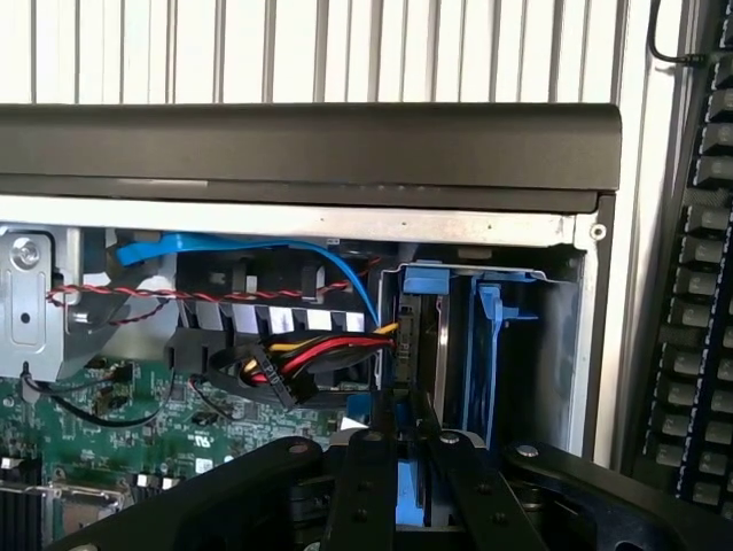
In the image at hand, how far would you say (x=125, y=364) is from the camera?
1.123 ft

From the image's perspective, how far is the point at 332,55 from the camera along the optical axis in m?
0.331

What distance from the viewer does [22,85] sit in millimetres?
371

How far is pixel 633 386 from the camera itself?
0.300m

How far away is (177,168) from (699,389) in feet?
1.009

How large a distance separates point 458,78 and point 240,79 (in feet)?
0.533

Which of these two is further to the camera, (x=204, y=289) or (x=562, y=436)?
(x=204, y=289)

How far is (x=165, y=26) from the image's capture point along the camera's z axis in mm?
348

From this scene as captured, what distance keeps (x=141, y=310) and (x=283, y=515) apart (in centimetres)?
21.3

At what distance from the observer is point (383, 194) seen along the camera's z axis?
15.3 cm

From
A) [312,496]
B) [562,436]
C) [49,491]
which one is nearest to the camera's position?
[312,496]

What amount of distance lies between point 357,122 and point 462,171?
0.039 meters

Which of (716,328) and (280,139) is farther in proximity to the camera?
(716,328)

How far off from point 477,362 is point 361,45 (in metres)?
0.247

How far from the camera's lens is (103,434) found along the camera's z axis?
1.150ft

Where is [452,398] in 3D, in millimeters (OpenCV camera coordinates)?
(37, 53, 193)

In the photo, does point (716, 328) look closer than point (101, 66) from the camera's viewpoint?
Yes

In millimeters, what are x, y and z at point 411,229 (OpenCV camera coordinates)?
(15, -16, 152)

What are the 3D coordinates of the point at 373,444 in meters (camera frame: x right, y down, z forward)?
(0.002, 0.038, 0.102)

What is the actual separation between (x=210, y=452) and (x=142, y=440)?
57 mm

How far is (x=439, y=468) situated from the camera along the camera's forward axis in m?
0.093

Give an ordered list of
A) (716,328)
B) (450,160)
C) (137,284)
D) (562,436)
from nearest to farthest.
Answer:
(450,160), (562,436), (137,284), (716,328)

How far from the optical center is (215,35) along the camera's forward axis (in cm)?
34.3
